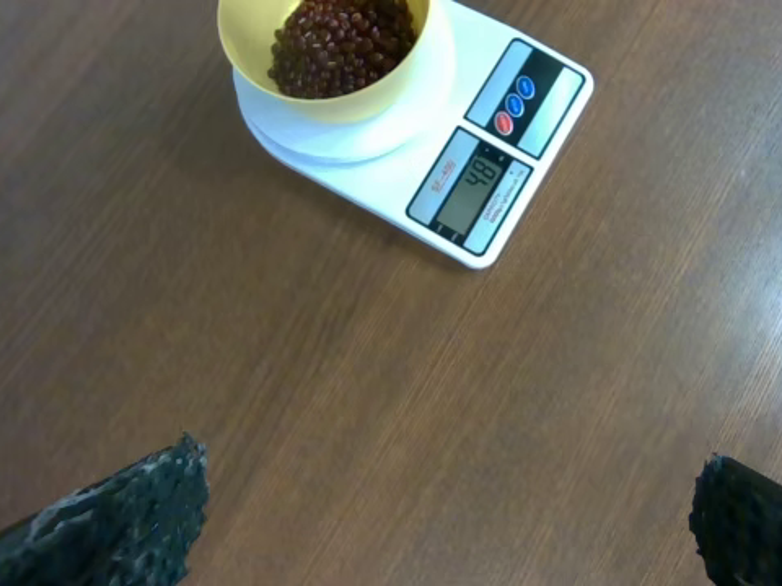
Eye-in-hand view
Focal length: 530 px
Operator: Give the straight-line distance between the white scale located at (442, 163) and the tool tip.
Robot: Around 26.3 centimeters to the white scale.
